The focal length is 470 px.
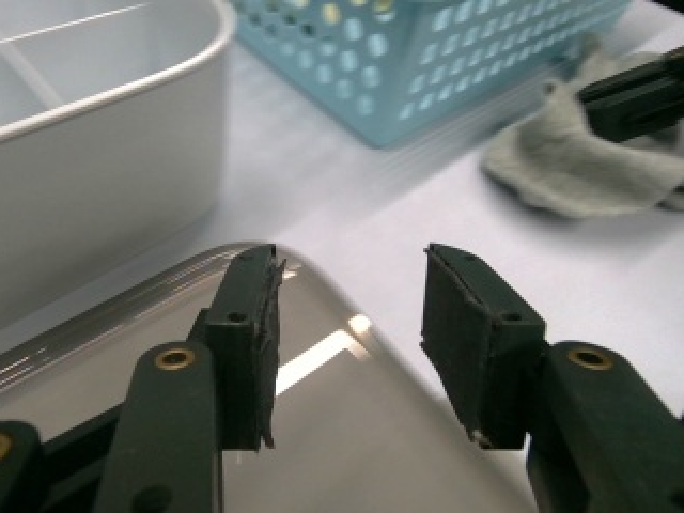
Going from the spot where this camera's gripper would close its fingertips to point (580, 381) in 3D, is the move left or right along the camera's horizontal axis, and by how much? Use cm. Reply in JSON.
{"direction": "right", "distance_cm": 3.1}

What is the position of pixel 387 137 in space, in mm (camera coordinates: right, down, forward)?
(23, -60, 236)

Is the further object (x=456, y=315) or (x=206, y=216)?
(x=206, y=216)

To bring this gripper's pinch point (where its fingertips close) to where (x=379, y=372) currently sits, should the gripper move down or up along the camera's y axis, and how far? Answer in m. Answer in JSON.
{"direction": "down", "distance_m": 0.039}

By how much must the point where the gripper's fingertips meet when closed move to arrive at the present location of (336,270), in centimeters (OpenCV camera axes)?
(-0.3, 0.4, 8.1)

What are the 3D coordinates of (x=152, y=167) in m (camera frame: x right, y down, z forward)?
(-0.062, -0.029, 0.146)

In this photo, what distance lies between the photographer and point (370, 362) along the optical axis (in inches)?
6.58

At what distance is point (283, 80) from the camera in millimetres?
264

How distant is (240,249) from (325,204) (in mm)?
50

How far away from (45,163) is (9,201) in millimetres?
14

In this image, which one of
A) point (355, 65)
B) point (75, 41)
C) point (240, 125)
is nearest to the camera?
point (75, 41)

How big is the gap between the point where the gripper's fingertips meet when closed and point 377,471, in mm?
75

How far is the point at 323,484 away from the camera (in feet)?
0.465

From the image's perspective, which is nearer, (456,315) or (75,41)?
(456,315)

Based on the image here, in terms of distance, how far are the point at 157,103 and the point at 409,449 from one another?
132mm

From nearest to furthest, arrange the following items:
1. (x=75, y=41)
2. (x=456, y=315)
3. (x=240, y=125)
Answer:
(x=456, y=315) → (x=75, y=41) → (x=240, y=125)

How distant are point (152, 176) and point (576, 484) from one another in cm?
13.9

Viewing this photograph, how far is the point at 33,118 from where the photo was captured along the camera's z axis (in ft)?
0.345

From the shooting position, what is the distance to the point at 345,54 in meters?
0.219

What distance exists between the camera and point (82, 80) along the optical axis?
0.607 feet

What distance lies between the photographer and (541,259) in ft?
0.710

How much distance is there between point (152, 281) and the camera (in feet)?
0.552

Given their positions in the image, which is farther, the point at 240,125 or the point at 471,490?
the point at 240,125

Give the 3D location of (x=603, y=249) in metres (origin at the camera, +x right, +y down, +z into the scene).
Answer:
(0.122, -0.004, 0.227)

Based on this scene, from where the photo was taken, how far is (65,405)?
0.140 m

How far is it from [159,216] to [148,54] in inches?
3.29

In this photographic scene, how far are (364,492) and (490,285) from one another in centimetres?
9.0
